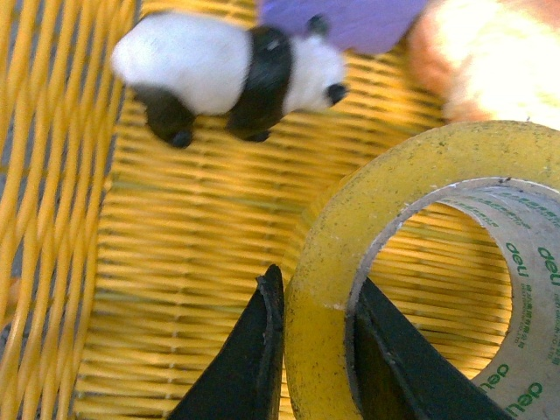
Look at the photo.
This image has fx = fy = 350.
### Do you see a panda toy anywhere? Format: JSON
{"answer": true}

### Point to the tape wall. Format: JSON
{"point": [319, 342]}

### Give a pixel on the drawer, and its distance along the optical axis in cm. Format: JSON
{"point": null, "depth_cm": null}

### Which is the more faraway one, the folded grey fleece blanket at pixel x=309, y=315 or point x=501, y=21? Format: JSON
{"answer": null}

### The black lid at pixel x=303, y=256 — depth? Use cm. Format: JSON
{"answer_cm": null}

